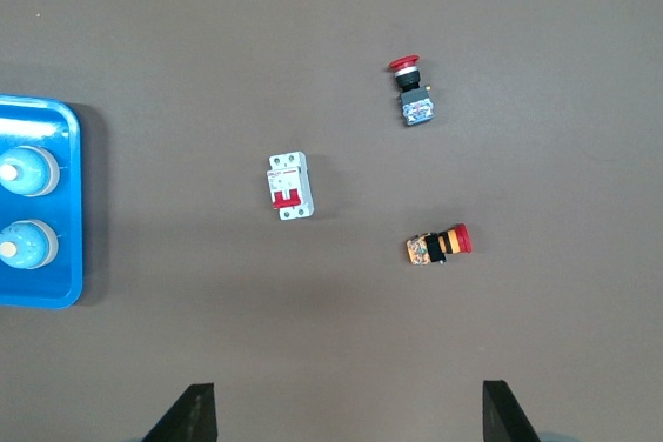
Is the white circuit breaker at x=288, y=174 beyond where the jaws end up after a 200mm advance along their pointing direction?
yes

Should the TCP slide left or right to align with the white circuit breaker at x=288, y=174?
left

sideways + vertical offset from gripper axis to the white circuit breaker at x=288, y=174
left: 88mm; up: 74mm

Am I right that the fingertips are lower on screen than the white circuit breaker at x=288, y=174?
yes

